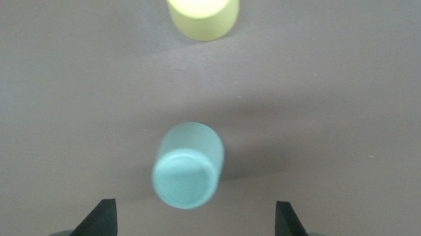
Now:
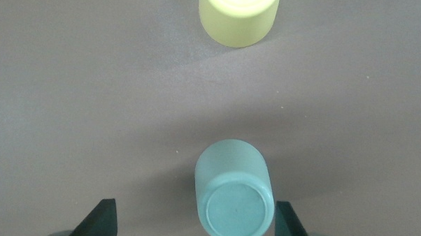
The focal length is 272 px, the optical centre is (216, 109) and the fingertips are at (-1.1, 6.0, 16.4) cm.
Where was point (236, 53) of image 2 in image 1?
[201, 46]
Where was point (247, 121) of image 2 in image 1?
[209, 107]
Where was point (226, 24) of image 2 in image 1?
[187, 22]
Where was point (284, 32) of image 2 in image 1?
[245, 30]
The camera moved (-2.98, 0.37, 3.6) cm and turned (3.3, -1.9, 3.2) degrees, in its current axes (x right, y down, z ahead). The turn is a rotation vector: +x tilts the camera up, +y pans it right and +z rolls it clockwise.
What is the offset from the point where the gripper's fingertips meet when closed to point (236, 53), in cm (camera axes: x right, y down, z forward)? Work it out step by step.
Same point in image 1: (201, 46)
Lens distortion: small
Without the rotation = (201, 46) rotated by (-3.3, 1.9, -3.2) degrees = (207, 63)
Shift in x = 207 - 236 = -29 px
Pixels from centre = 207 - 216 = -9 px
Depth = (focal length × move right - pixels from centre × move ahead) / shift = (272 × (-2.98) - (-9) × 3.6) / (-29) = (-810.56 - (-32.4)) / (-29) = -778.16 / (-29) = 26.8 cm
Right of the camera = (x - centre x) × depth / focal length = (236 - 216) × 26.8 / 272 = 2.0 cm
Down from the camera = (y - centre y) × depth / focal length = (53 - 109) × 26.8 / 272 = -5.5 cm
Offset = (right, down, depth) - fingertips = (2.0, -5.5, 26.8) - (-1.1, 6.0, 16.4) = (3.1, -11.5, 10.4) cm
Between the fingers? no
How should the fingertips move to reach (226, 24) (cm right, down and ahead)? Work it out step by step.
Same point in image 1: (187, 22)
Lens distortion: small
Without the rotation = (187, 22) rotated by (-3.3, 1.9, -3.2) degrees = (192, 41)
Shift in x = 192 - 226 = -34 px
Pixels from centre = 192 - 216 = -24 px
Depth = (focal length × move right - pixels from centre × move ahead) / shift = (272 × (-2.98) - (-24) × 3.6) / (-34) = (-810.56 - (-86.4)) / (-34) = -724.16 / (-34) = 21.3 cm
Right of the camera = (x - centre x) × depth / focal length = (226 - 216) × 21.3 / 272 = 0.8 cm
Down from the camera = (y - centre y) × depth / focal length = (24 - 109) × 21.3 / 272 = -6.7 cm
Offset = (right, down, depth) - fingertips = (0.8, -6.7, 21.3) - (-1.1, 6.0, 16.4) = (1.9, -12.7, 4.9) cm
Between the fingers? no
